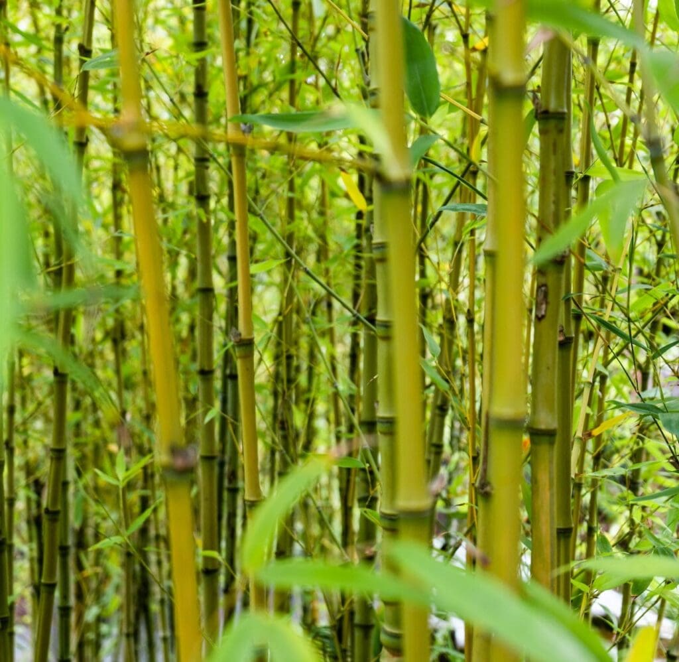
The out-of-focus leaf near (299,121) — how wide is it in reality? (in metres) Answer in JSON.
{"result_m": 0.02}
Not the length, the width: how wide is the yellowing leaf near (610,424)? (in metres) Answer in JSON.
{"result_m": 0.01}
wondering how long the out-of-focus leaf near (299,121) is
(in metres) Answer in JSON.
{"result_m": 0.11}
